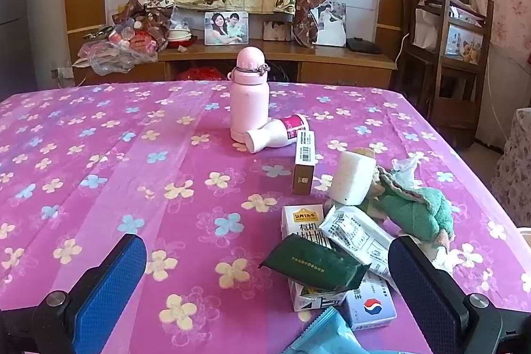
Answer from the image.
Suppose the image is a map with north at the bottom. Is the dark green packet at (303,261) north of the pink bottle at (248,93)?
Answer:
yes
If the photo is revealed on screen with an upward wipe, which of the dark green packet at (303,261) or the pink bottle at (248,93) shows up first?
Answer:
the dark green packet
